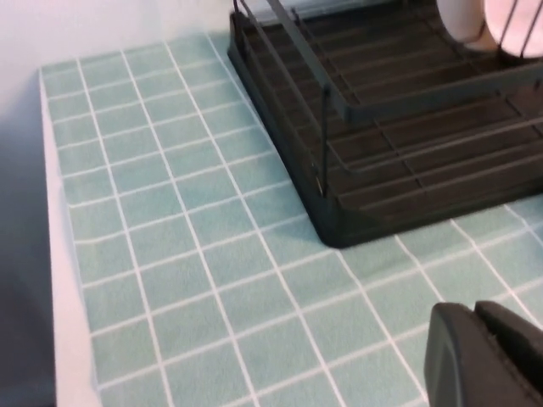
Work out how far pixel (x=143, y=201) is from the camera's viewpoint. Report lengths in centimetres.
46.4 cm

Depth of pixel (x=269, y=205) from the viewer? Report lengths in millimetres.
455 mm

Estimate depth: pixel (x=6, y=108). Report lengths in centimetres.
62.6 cm

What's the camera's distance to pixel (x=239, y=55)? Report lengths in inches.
22.4 in

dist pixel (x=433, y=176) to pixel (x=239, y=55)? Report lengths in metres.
0.257 m

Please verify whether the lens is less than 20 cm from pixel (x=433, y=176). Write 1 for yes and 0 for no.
0

